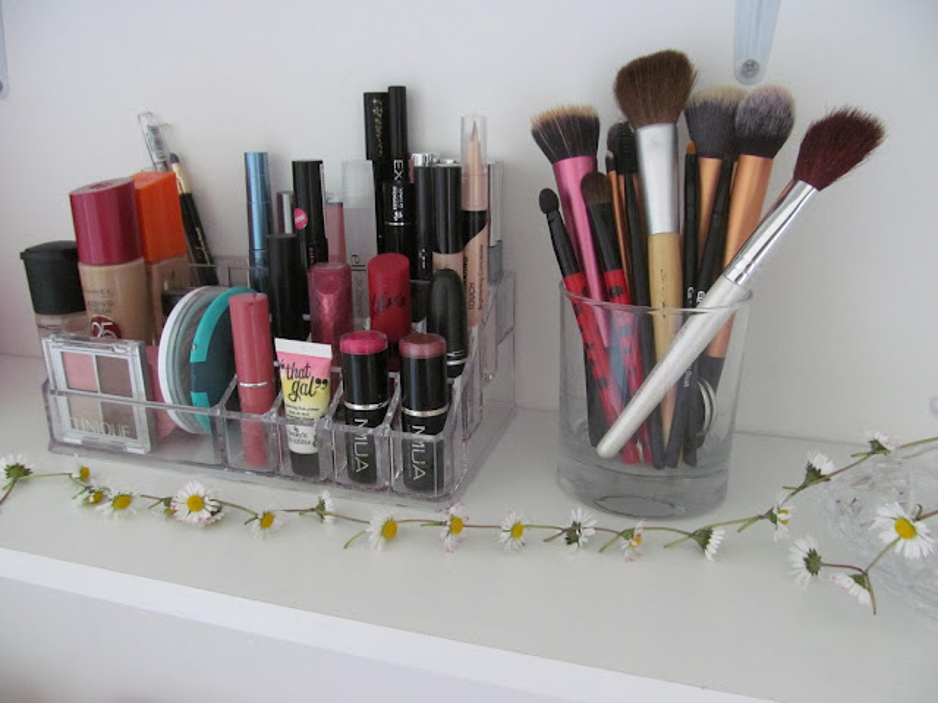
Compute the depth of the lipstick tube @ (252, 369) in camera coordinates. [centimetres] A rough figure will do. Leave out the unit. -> 58
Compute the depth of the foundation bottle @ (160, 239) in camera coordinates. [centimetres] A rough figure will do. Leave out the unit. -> 63
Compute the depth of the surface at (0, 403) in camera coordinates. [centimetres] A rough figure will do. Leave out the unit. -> 69
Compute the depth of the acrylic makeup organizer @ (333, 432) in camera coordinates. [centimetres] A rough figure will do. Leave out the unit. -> 57
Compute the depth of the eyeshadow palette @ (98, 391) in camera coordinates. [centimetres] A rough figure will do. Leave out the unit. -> 61
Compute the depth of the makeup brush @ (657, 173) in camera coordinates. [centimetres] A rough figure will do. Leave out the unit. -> 54
